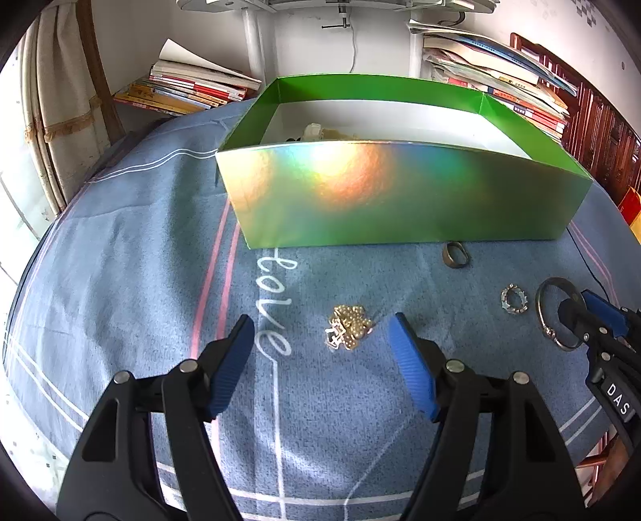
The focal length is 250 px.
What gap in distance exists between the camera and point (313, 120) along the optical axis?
271mm

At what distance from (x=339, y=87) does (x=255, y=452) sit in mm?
331

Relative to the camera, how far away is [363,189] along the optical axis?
0.399 ft

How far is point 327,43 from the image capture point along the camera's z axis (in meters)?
0.412

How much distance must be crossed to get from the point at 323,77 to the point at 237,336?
0.275 m

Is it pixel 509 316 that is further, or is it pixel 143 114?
pixel 143 114

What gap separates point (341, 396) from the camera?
103 mm

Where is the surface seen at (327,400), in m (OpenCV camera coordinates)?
(0.003, 0.069, 0.102)

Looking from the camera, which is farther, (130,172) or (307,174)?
(130,172)

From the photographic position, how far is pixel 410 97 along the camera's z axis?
244 millimetres

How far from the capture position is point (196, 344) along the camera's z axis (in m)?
0.119

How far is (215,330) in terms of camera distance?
125mm

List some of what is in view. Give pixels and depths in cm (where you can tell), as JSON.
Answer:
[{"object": "small crystal ring", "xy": [514, 298]}, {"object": "bangle", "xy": [555, 312]}, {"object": "white lamp post", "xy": [253, 44]}, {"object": "dark ring", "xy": [454, 254]}, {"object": "shiny green box", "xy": [384, 192], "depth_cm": 12.3}, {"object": "gold bead chain", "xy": [349, 326]}]

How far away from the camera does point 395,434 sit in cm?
8.8

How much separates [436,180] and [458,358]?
0.313 ft

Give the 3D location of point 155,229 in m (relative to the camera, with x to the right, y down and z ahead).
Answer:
(-0.146, -0.023, 0.183)

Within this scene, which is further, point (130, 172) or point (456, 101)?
point (130, 172)

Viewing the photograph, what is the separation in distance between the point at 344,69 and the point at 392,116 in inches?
13.25
